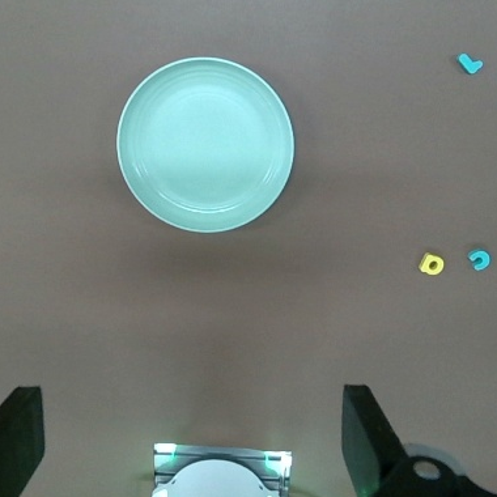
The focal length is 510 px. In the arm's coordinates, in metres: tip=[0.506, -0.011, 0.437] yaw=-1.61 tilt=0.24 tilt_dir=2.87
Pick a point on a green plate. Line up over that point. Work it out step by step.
Green plate: at (205, 143)
Going straight down, the gripper lands at: (237, 138)
Gap right in the picture ≈ -0.037 m
Gap up in the picture ≈ -0.004 m
Picture right, in the arm's axes = (cos(yaw), sin(yaw)) = (cos(-1.61), sin(-1.61)) = (-0.039, -0.999)
Picture up, in the arm's axes = (-sin(yaw), cos(yaw)) = (0.999, -0.039)
Move = gap right × picture right + gap up × picture up = -0.037 × (-0.039, -0.999) + (-0.004) × (0.999, -0.039) = (-0.003, 0.037) m
Target = tip + move = (0.506, -0.011) + (-0.003, 0.037) = (0.503, 0.026) m
Length of the move = √((-0.003)² + 0.037²) = 0.037 m
Lined up to begin with (within 0.02 m)? 0.037 ≥ 0.02, so no
